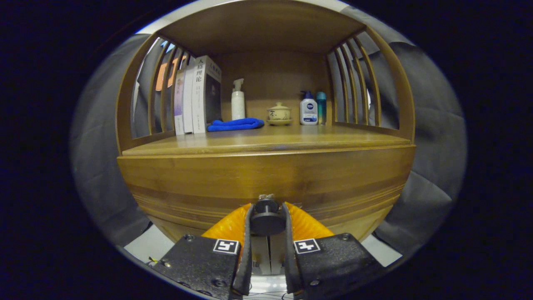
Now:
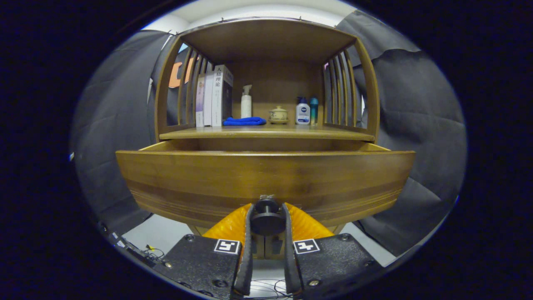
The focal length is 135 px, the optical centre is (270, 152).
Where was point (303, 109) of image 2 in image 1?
[309, 105]
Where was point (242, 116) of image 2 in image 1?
[233, 117]
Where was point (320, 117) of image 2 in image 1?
[329, 115]
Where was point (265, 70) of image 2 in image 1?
[260, 61]
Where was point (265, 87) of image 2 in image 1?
[260, 81]
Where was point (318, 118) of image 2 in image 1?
[327, 117]
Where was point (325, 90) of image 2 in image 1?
[333, 82]
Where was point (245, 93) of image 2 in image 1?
[236, 89]
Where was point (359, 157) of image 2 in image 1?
moved
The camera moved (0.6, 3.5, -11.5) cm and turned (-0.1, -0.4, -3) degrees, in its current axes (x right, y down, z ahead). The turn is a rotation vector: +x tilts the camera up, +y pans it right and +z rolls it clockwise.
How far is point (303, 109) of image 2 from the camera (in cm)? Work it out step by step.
Same point in image 1: (309, 105)
Lens distortion: too large to triangulate
Depth by eye ≈ 52.8 cm
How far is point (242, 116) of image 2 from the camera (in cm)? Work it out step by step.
Same point in image 1: (233, 117)
Lens distortion: too large to triangulate
Depth by eye ≈ 53.1 cm
